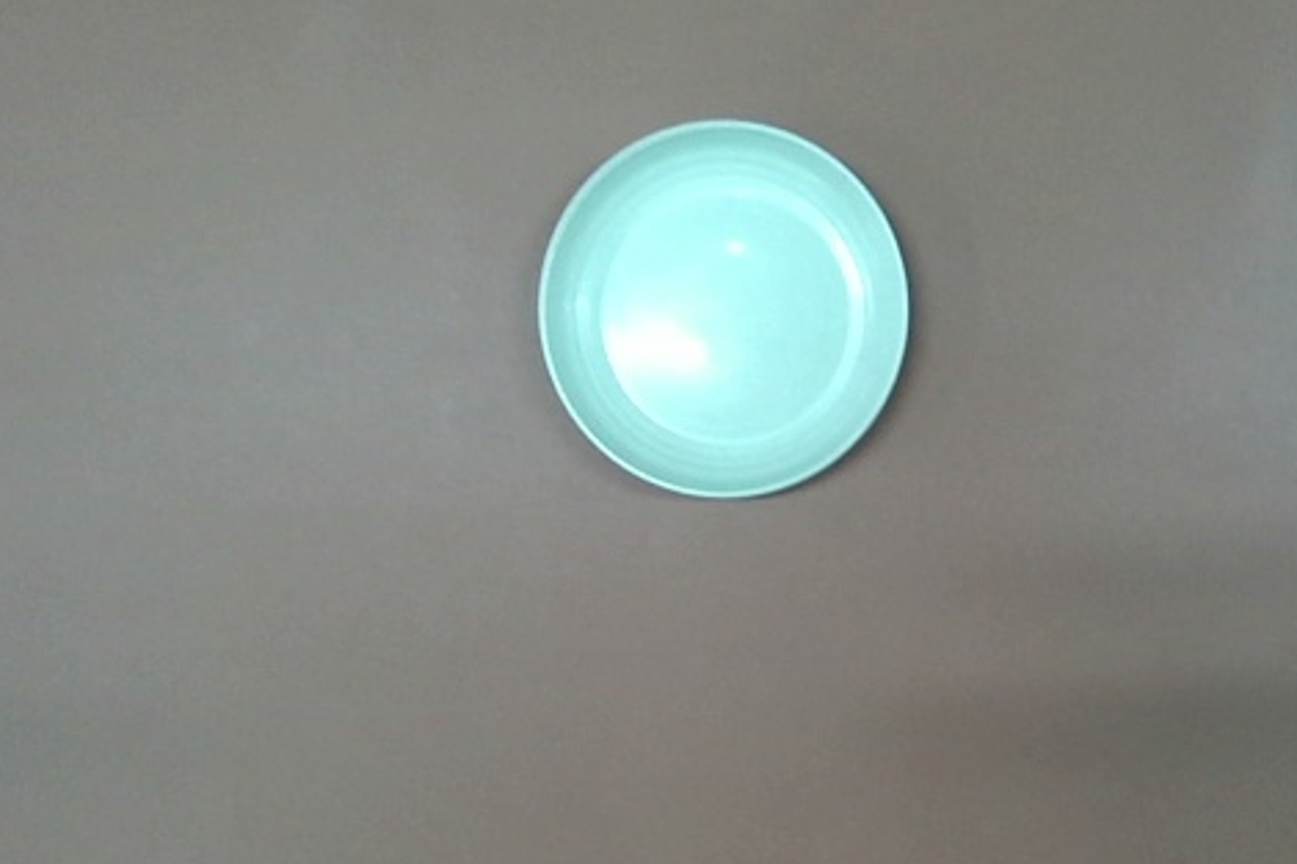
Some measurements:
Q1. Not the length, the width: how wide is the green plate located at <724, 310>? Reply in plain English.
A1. About 201 mm.

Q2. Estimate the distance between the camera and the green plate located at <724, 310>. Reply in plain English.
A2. Looks like 595 mm.

